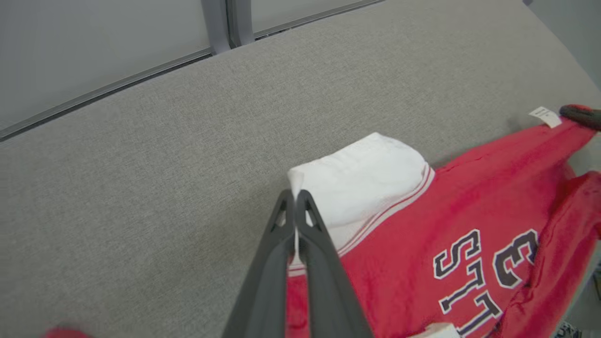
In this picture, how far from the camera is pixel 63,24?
14.3 in
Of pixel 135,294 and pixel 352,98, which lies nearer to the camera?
pixel 135,294
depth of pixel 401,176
6.0 in
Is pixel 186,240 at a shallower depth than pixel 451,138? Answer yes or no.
yes
